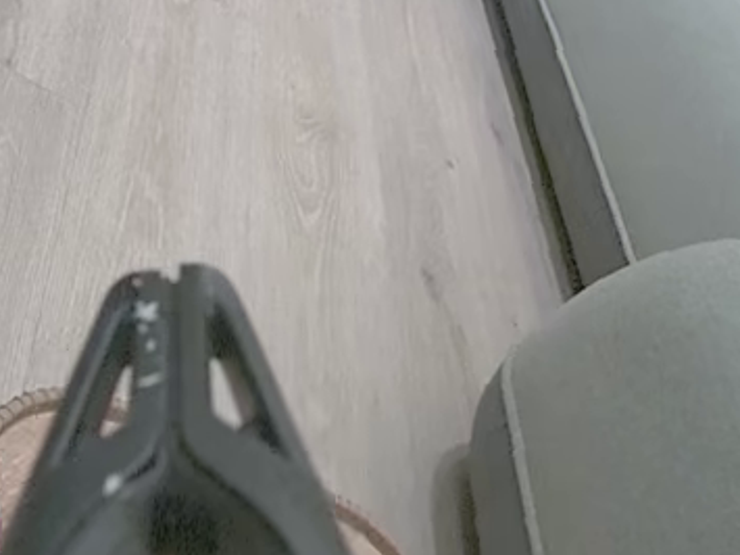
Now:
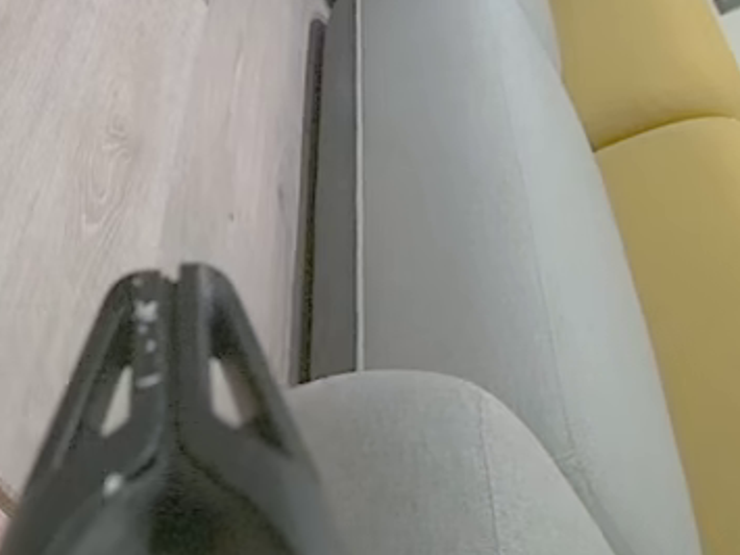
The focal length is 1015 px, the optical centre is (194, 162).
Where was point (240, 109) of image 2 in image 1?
[427, 58]
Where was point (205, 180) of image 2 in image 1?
[411, 137]
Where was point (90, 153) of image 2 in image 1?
[290, 149]
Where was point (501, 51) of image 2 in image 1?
out of view
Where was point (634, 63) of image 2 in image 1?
out of view
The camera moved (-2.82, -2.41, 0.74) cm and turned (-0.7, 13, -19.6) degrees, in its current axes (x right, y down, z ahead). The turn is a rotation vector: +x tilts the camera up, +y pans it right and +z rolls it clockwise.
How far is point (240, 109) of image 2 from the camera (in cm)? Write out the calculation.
In image 1: (427, 58)
Lens distortion: small
With the camera's turn undone = (427, 58) rotated by (0.7, -13, 19.6) degrees = (220, 92)
Disparity in x = 220 - 240 = -20 px
Pixels from centre = 220 - 194 = 26 px
Depth = (focal length · move right - pixels from centre · move ahead) / disparity = (1015 · (-2.82) - 26 · 0.74) / (-20) = (-2862.3 - 19.24) / (-20) = -2881.54 / (-20) = 144.1 cm
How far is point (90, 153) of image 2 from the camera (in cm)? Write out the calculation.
In image 1: (290, 149)
Lens distortion: small
With the camera's turn undone = (290, 149) rotated by (0.7, -13, 19.6) degrees = (64, 131)
Disparity in x = 64 - 90 = -26 px
Pixels from centre = 64 - 194 = -130 px
Depth = (focal length · move right - pixels from centre · move ahead) / disparity = (1015 · (-2.82) - (-130) · 0.74) / (-26) = (-2862.3 - (-96.2)) / (-26) = -2766.1 / (-26) = 106.4 cm
